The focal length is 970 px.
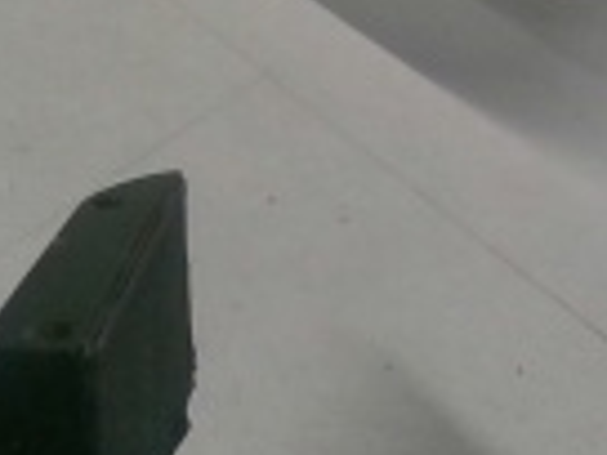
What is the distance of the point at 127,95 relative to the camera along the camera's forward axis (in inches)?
6.55

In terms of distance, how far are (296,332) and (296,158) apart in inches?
1.28

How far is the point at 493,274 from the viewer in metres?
0.152

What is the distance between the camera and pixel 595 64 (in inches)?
7.13

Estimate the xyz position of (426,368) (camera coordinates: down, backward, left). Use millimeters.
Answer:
(20, -142, -18)

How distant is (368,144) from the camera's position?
16.5 cm

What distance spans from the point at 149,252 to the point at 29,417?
0.76 inches

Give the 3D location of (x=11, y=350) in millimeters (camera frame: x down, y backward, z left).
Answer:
(9, -69, 20)

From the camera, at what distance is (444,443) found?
0.444 feet

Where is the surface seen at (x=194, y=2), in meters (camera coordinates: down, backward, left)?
(-0.042, -0.181, 0.020)

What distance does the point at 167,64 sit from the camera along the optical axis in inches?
6.75

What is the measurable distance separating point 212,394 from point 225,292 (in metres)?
0.017

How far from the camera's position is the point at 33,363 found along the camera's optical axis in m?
0.069

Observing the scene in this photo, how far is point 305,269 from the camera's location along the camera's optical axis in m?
0.149

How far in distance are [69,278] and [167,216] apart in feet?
0.050

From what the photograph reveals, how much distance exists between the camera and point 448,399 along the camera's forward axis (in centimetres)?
13.9
